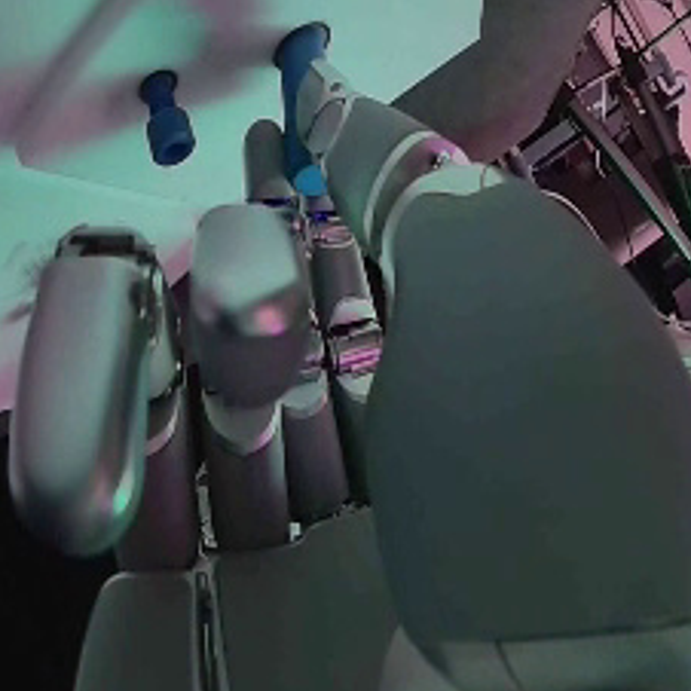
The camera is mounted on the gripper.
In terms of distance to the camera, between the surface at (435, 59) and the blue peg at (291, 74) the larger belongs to the surface at (435, 59).
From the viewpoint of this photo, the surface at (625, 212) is 117.1 centimeters away.
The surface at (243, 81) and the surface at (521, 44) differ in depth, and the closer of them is the surface at (243, 81).
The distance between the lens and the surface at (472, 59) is 22.6 centimeters.
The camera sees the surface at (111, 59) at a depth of 8.9 centimeters.
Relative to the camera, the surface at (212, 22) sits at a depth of 9.8 centimeters.
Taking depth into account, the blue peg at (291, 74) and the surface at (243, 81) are 2.2 centimeters apart.
